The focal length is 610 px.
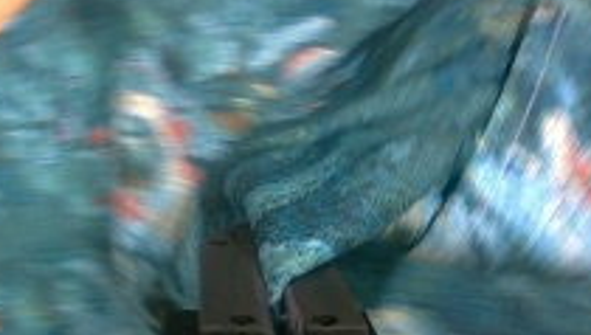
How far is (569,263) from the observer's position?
7.80 inches

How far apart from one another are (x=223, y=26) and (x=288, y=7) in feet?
0.094

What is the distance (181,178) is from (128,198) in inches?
0.70

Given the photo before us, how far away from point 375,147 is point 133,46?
105 millimetres

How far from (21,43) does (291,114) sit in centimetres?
10.0

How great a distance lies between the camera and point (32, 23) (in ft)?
0.715

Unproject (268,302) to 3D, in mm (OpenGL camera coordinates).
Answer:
(-4, -20, -88)

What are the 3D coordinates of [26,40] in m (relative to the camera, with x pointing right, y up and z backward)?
(-0.097, 0.046, -0.213)

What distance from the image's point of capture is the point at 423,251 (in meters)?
0.184

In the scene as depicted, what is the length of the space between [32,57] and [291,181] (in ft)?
0.400

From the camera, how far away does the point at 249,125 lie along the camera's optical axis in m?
0.207

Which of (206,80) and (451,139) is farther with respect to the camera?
(206,80)

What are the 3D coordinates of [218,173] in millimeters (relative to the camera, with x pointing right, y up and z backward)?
(-25, -2, -191)

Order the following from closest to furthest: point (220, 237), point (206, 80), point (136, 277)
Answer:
point (220, 237), point (136, 277), point (206, 80)

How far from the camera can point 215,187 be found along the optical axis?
185mm

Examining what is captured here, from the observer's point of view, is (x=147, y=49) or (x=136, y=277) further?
(x=147, y=49)

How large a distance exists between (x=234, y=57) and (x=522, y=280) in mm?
120

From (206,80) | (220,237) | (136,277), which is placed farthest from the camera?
(206,80)

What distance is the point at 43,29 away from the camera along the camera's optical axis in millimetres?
217

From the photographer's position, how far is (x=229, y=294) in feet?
0.283

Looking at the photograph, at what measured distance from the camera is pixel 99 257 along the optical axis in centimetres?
17.1

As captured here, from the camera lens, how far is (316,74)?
22.9 centimetres

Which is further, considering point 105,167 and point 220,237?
point 105,167
